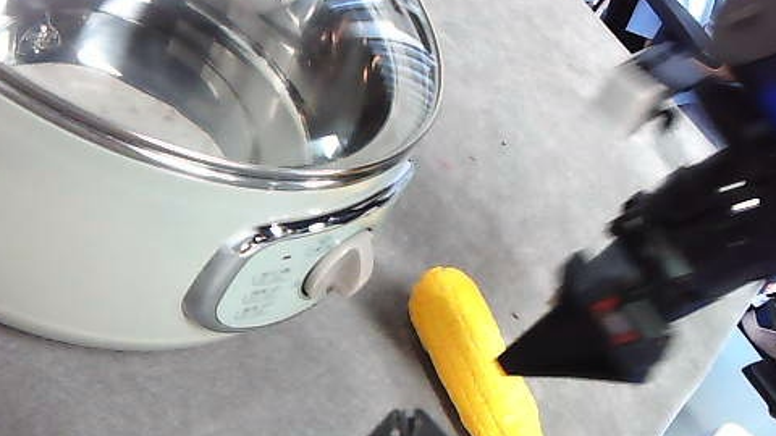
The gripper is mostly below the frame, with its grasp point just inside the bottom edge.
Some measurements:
- Which one's closer to the fingers, the lid at [138, 20] or the corn at [450, 314]?
(a) the corn (b) the lid
- a
